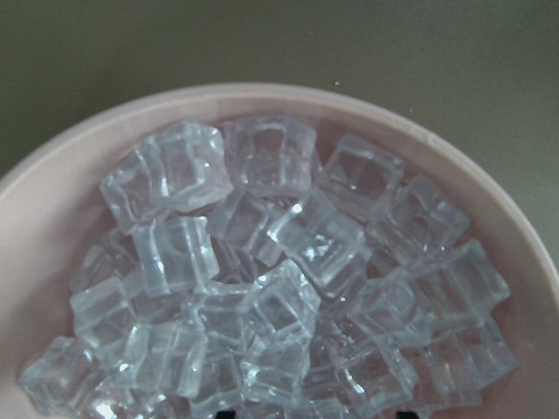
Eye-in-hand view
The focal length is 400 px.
Judging by eye, the spot at pixel 363,177 is 0.134 metres from the camera.
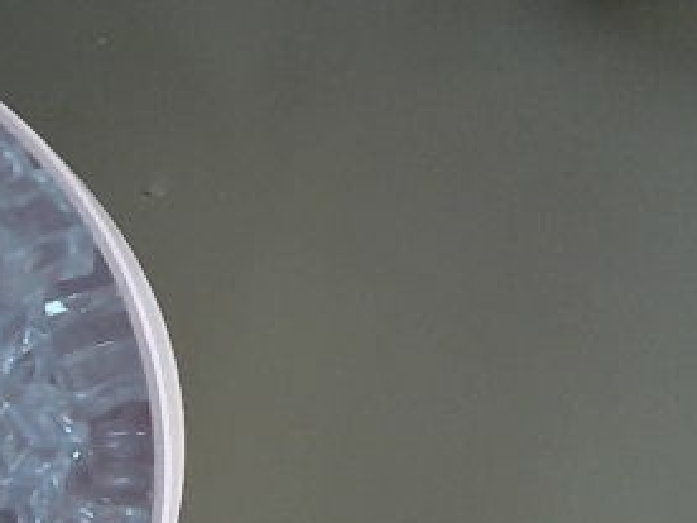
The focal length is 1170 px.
Judging by eye, the spot at pixel 284,150 is 0.348 metres from the camera.
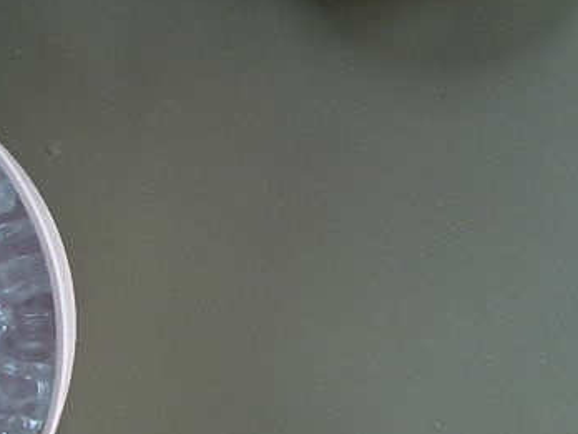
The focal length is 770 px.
Judging by eye, the spot at pixel 339,270 is 0.340 metres from the camera.
